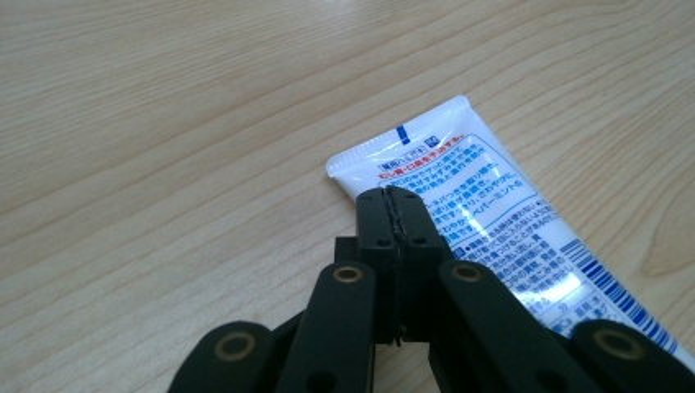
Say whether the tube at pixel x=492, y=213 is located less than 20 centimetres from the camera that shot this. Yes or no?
yes
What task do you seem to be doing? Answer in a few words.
Possibly reaching for an item on the table
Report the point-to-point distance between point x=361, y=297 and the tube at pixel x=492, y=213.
approx. 6.3 centimetres
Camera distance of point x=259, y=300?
approx. 11.4 centimetres
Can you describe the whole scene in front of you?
A white tube printed with blue and red text and a barcode lies on a light wood-grain surface. My black gripper reaches in from the bottom of the view, with its fingers closed together in front of the tube.
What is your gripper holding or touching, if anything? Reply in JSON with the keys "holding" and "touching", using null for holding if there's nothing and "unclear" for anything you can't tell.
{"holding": null, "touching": "unclear"}
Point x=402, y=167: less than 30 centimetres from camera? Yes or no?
yes
